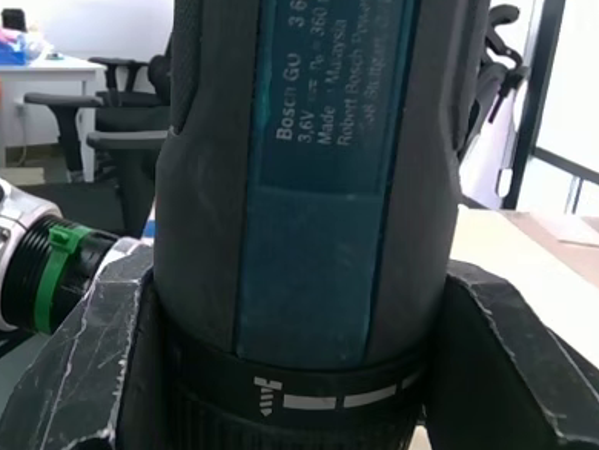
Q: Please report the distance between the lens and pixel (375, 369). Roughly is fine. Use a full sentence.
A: The range from the camera to pixel (375, 369) is 7 cm.
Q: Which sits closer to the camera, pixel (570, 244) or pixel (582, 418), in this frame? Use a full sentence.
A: The nearer to the camera, of pixel (570, 244) and pixel (582, 418), is pixel (582, 418).
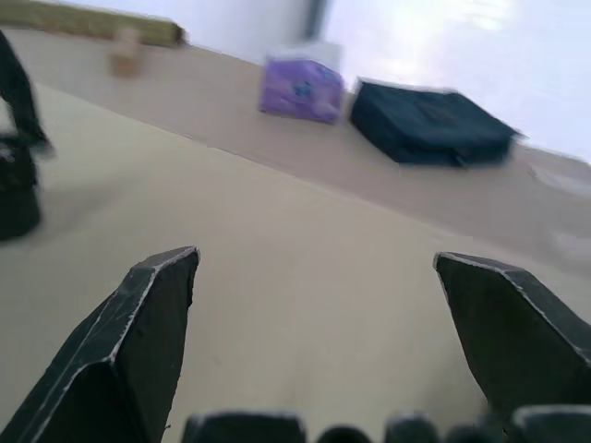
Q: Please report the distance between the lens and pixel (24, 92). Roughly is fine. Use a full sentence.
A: The range from the camera to pixel (24, 92) is 22 cm.
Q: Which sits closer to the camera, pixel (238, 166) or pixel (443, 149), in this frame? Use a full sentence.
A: The nearer to the camera, of pixel (238, 166) and pixel (443, 149), is pixel (238, 166).
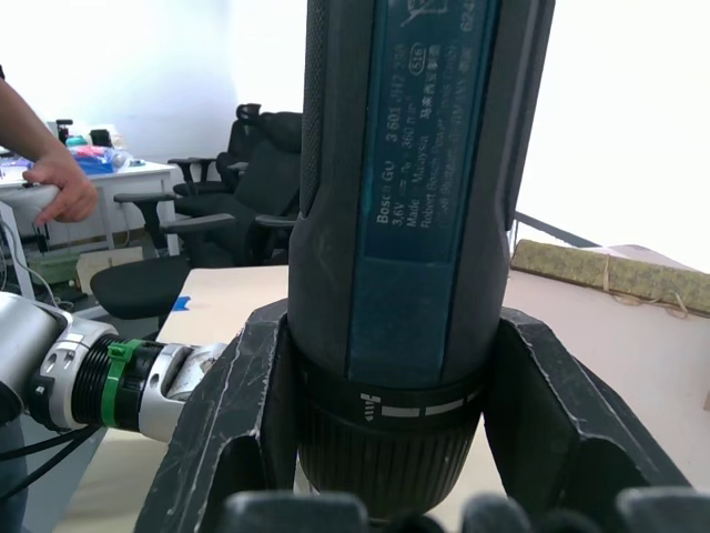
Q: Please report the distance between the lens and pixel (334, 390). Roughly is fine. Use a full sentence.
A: The range from the camera to pixel (334, 390) is 7 cm.
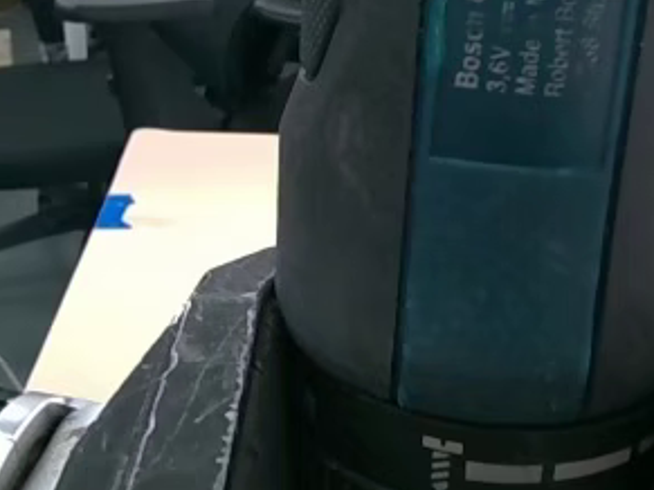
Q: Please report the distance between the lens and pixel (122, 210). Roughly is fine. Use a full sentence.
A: The range from the camera to pixel (122, 210) is 55 cm.
